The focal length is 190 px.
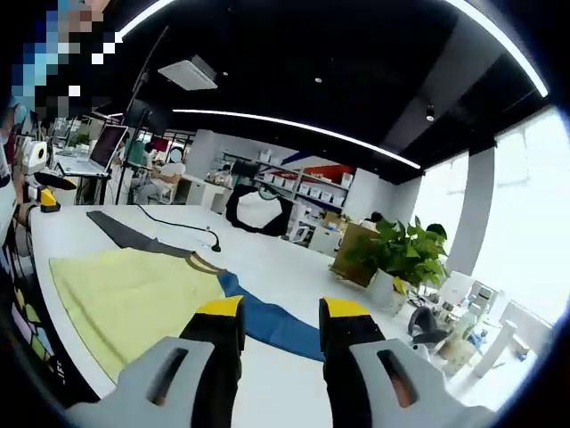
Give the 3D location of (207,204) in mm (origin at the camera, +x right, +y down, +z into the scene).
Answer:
(-1551, -182, 3681)

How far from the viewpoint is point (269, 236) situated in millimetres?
1162

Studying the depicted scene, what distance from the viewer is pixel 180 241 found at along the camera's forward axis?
0.599 metres

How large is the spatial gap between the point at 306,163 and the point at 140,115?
4.584m

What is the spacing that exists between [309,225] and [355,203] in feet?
8.143

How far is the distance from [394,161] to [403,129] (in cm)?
192.7

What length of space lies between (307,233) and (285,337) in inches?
110.60

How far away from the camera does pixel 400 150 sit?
10.732 ft

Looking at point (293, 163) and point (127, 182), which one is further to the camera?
point (293, 163)

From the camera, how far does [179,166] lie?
2.475m

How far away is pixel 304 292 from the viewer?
55.9cm

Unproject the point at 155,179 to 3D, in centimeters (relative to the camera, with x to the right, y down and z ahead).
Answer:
(-176.3, -46.7, 214.1)

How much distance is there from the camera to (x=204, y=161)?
589.4 cm

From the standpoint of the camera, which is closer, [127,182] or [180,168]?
[127,182]

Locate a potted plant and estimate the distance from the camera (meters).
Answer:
[398,259], 0.554 meters

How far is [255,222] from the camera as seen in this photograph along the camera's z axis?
1272mm

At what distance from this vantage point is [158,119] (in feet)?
5.602

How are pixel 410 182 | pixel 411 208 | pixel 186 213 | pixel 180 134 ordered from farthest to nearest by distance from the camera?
1. pixel 180 134
2. pixel 410 182
3. pixel 411 208
4. pixel 186 213
